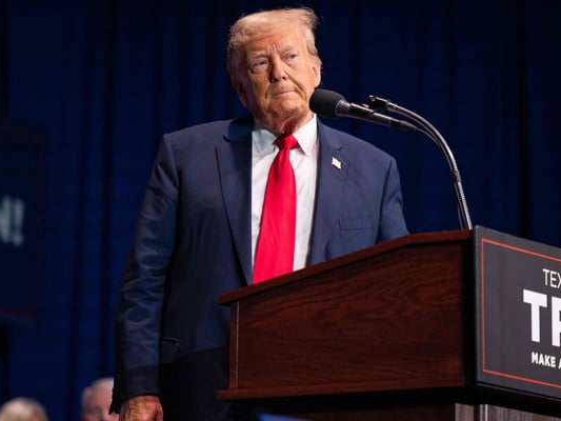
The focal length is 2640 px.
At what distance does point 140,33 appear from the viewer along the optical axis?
1223 centimetres

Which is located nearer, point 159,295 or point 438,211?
point 159,295

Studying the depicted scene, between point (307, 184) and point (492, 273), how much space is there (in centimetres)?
156

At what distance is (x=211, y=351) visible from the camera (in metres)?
4.56

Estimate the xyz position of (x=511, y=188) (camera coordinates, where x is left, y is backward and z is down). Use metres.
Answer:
(-0.96, -11.02, -0.09)

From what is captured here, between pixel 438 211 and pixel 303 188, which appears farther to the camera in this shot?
pixel 438 211

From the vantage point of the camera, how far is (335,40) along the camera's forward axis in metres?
11.7

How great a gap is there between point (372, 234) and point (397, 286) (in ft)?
4.43

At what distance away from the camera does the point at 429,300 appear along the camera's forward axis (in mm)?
3434

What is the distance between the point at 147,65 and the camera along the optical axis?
12195 mm

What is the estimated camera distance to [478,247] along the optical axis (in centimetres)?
335

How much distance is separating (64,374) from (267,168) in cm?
700

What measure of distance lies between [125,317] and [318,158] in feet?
1.77

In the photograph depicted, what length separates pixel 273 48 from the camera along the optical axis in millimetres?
5051

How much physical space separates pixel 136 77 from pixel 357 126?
1.20m

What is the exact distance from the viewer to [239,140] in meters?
5.02

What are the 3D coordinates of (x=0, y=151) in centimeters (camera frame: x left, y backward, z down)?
(125, -1180, -27)

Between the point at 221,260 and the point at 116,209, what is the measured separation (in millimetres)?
7388

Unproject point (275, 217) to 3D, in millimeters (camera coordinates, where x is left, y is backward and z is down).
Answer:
(9, -4750, 12)

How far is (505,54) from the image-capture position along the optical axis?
11251mm
